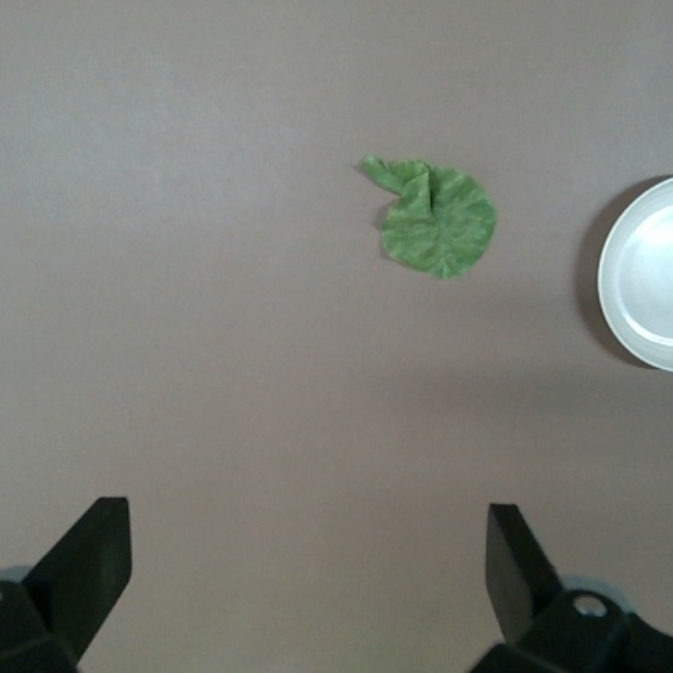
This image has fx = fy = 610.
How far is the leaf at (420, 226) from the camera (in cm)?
59.2
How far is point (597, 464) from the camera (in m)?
0.641
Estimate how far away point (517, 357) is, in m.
0.625
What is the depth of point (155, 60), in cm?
58.4
